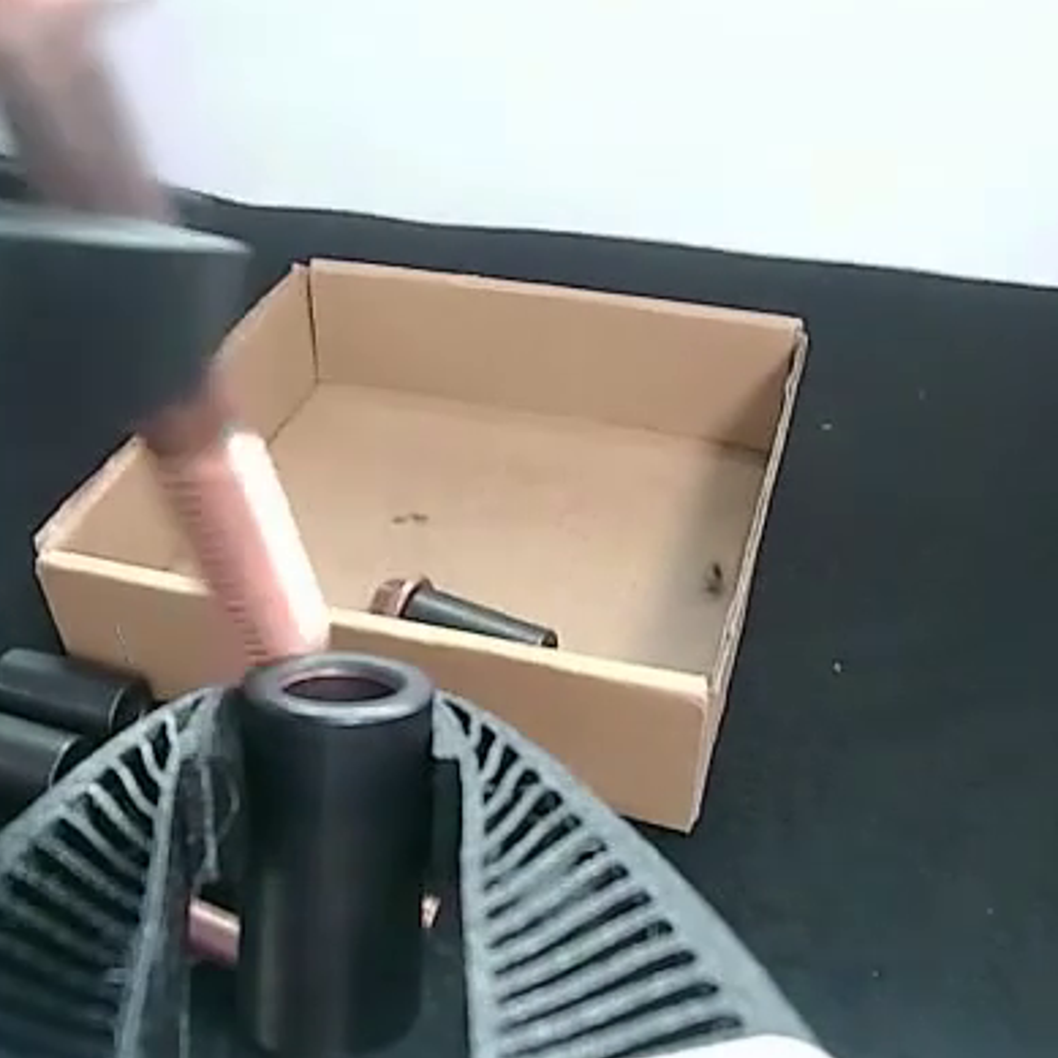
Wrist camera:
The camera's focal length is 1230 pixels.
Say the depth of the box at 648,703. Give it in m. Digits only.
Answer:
0.248
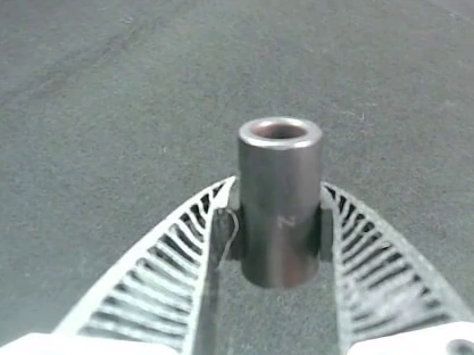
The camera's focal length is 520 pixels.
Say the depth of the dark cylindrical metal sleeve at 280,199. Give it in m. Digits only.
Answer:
0.115
